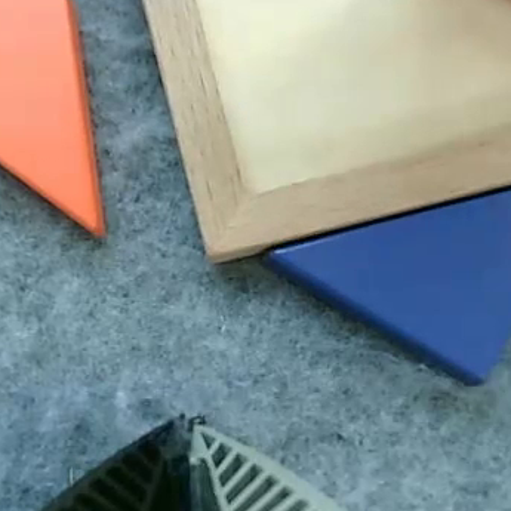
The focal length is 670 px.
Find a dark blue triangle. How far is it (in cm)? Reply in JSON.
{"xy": [445, 279], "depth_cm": 12.4}
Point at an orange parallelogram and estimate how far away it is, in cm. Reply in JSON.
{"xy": [11, 36], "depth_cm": 12.8}
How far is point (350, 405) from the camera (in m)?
0.132
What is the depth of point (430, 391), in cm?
13.1
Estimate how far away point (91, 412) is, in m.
0.133
